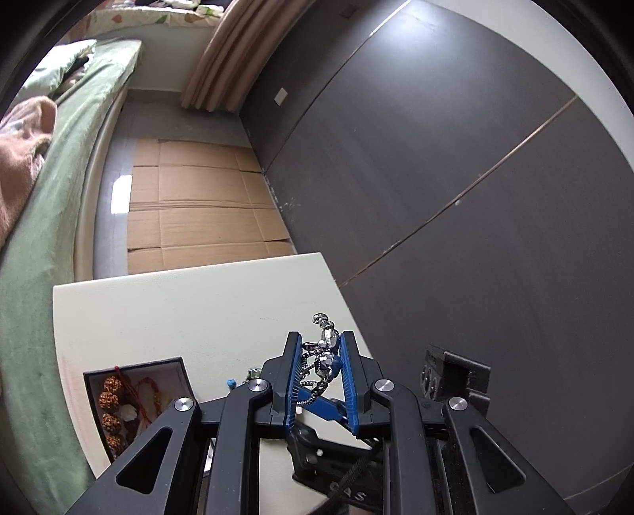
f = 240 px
Point <261, 331> appears at a camera distance of 30.5 centimetres.
Out of point <491, 146> and point <176, 108>, the one further from the camera is point <176, 108>.
Comparing how far point <400, 354> and point <480, 165> are from the camera, the nearer is point <480, 165>.
The picture puts point <518, 193> at a depth of 41.6 centimetres.
In camera coordinates, point <474, 261> has a depth of 53.2 centimetres.
A string stretched from point <474, 261> to point <400, 354> would measure 37.4 centimetres.
